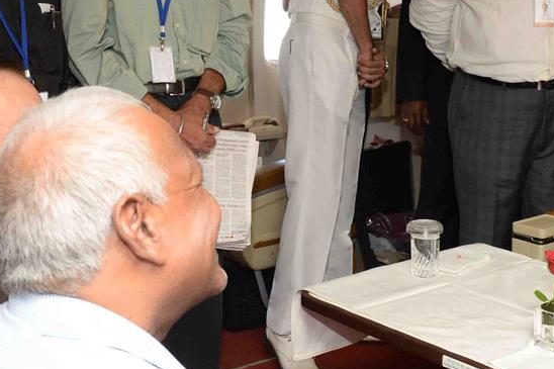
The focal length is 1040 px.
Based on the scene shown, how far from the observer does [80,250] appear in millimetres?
1168

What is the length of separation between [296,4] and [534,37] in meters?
0.93

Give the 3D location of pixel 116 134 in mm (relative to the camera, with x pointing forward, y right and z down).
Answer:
(1197, -187, -58)

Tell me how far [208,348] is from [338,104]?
1230mm

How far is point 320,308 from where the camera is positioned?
3045 mm

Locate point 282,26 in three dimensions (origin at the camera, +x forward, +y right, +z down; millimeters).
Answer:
(6839, 33, -1040)

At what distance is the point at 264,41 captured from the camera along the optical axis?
6.73 metres

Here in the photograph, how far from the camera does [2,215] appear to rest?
3.99 feet

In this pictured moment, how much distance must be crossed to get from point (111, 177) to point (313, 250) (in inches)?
118

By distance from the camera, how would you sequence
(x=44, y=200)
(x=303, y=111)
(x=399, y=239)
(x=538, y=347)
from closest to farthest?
(x=44, y=200)
(x=538, y=347)
(x=303, y=111)
(x=399, y=239)

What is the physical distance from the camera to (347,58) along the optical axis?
162 inches

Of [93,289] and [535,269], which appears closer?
[93,289]

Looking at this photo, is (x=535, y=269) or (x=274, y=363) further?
(x=274, y=363)

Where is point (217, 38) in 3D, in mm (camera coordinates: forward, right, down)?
(3373, -194, -476)

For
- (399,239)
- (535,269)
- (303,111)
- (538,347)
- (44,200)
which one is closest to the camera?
(44,200)

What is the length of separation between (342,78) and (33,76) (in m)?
1.57

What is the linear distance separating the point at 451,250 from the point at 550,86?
1.00 m

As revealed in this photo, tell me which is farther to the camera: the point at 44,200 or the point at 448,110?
the point at 448,110

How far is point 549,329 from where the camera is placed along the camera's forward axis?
265 cm

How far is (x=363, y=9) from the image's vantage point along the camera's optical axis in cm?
403

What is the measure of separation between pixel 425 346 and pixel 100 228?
1.70 m

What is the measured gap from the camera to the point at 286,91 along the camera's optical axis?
422 centimetres

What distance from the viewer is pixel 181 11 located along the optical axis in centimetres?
316
